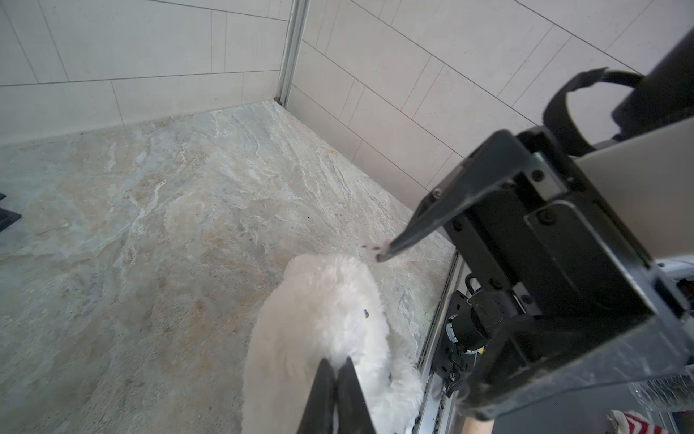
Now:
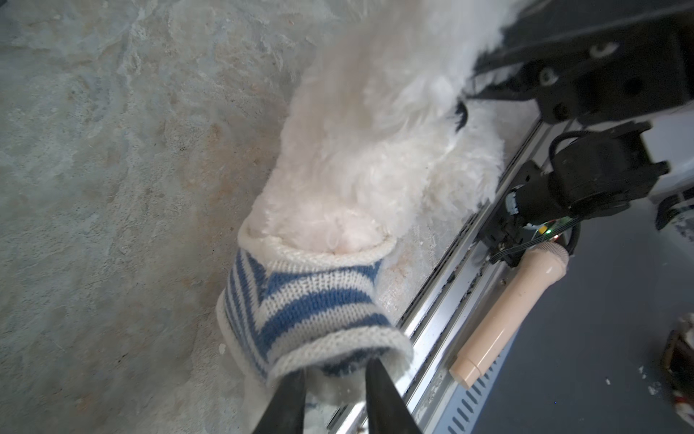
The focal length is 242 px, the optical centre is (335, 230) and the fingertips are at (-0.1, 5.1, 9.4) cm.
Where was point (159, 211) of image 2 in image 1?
[137, 403]
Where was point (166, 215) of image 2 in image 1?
[144, 406]
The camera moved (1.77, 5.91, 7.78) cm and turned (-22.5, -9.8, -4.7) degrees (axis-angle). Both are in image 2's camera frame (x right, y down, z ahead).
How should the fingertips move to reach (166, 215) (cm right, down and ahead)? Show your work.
In image 1: (144, 406)
Lens distortion: small, but non-square pixels can throw off triangulation
Depth ≈ 26.3 cm
Right of the camera ≈ -18.2 cm
Down from the camera ≈ -1.6 cm
From the fingertips = (right, down, depth) − fingertips = (-18.2, -1.6, 26.3) − (-0.1, 5.1, 9.4) = (-18.1, -6.7, 16.9) cm
Between the fingers? no
